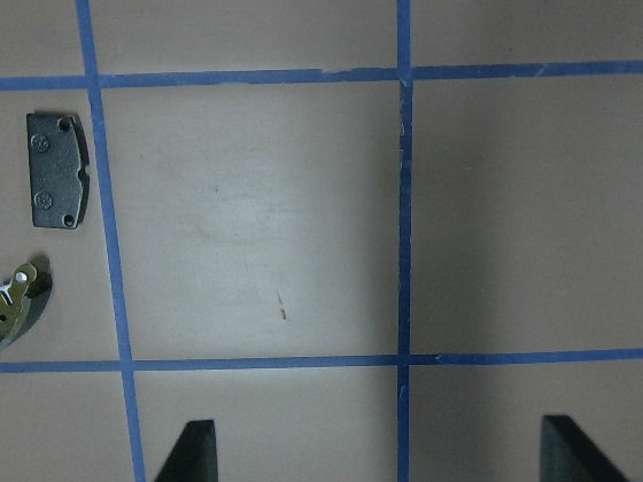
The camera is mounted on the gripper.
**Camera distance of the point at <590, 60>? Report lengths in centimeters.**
40.0 cm

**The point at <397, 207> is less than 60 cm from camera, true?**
yes

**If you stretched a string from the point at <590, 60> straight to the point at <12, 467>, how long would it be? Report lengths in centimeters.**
61.1 cm

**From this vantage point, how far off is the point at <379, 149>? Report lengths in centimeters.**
42.0 cm

